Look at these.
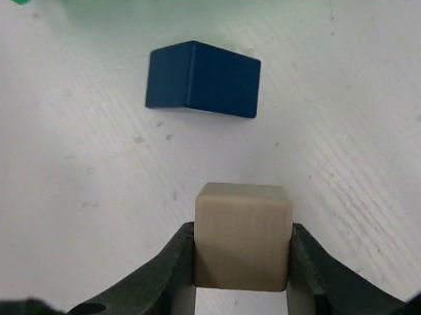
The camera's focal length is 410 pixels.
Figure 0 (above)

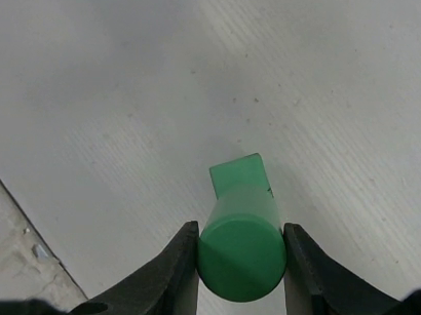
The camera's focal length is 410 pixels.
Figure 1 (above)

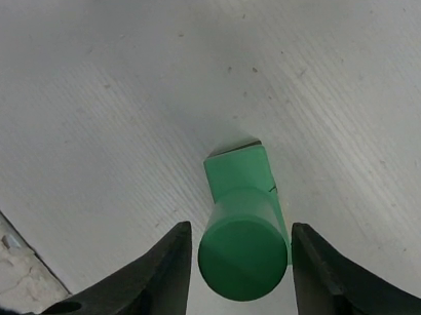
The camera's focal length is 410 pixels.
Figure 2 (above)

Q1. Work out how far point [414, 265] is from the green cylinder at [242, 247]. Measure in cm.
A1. 18.6

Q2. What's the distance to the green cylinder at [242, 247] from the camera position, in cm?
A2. 12.5

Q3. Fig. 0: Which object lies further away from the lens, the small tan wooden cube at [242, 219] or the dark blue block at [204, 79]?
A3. dark blue block

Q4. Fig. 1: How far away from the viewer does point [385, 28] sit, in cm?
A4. 28.4

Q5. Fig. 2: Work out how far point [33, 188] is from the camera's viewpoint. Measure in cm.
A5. 27.0

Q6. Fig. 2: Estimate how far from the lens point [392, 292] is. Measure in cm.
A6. 7.9

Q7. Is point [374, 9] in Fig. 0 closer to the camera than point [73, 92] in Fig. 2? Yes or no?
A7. yes

